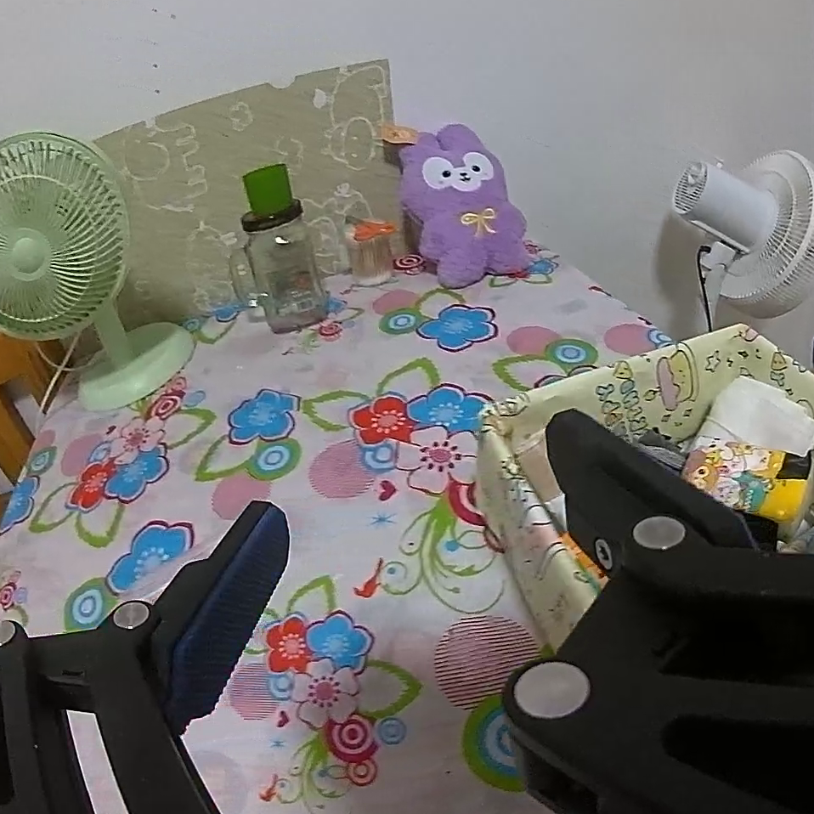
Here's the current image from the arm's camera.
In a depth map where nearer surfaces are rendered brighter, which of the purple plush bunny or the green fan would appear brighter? the green fan
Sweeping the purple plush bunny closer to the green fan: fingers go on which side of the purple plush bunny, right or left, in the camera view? right
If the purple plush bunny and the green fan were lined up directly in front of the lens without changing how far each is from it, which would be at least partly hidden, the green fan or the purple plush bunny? the purple plush bunny
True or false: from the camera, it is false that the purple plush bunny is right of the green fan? false
